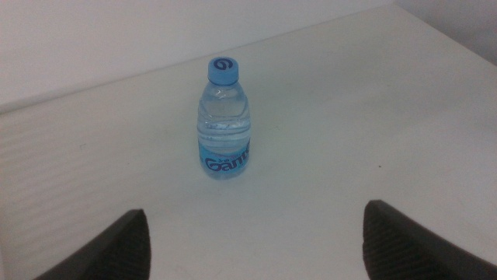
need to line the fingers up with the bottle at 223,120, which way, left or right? left
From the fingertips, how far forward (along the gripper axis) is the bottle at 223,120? 27.1 cm
